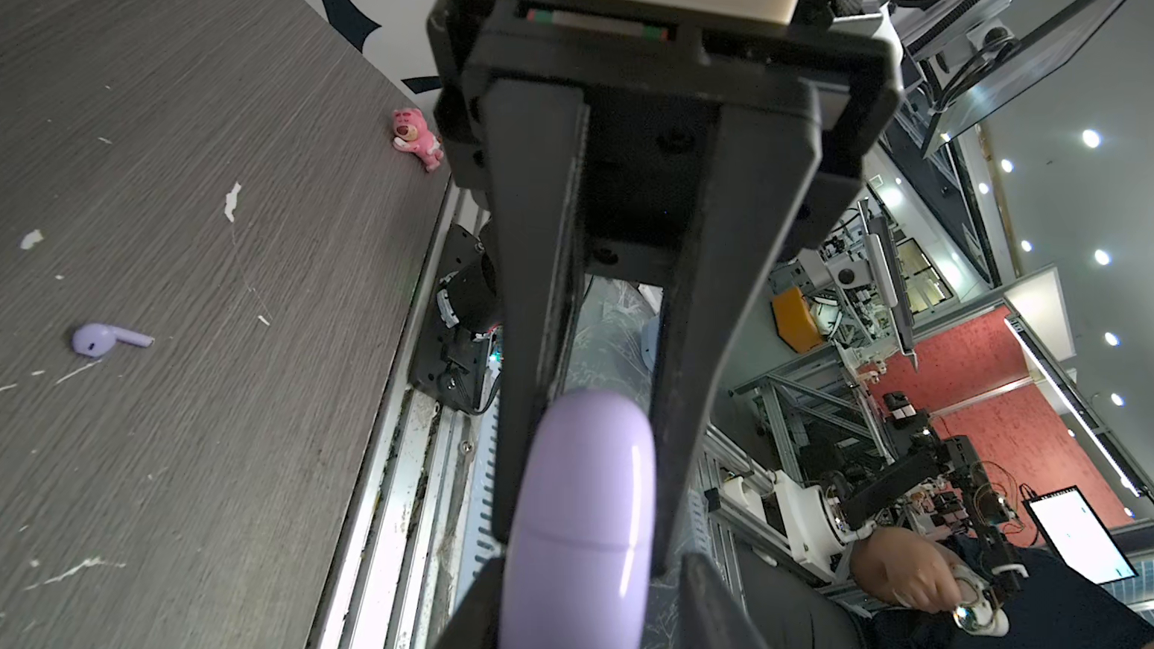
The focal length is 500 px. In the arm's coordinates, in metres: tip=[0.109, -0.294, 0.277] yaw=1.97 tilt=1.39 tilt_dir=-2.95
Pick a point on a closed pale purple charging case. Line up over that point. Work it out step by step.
Closed pale purple charging case: at (577, 564)
Spot straight below the gripper: (589, 590)
Offset right in the picture ≈ -0.027 m
Offset up in the picture ≈ -0.009 m, after correcting for the viewing angle (in raw pixels, the point is above the landing spot)
Picture right, in the arm's axes = (cos(yaw), sin(yaw)) = (cos(1.97), sin(1.97)) = (-0.389, 0.921)
Picture up, in the arm's axes = (-sin(yaw), cos(yaw)) = (-0.921, -0.389)
Move = offset right · picture right + offset up · picture up = -0.027 · (-0.389, 0.921) + (-0.009) · (-0.921, -0.389) = (0.019, -0.021) m
Target = tip + move = (0.109, -0.294) + (0.019, -0.021) = (0.128, -0.315) m
Distance to move = √(0.019² + (-0.021)²) = 0.028 m
Lined up already (within 0.02 m)? 0.028 ≥ 0.02, so no
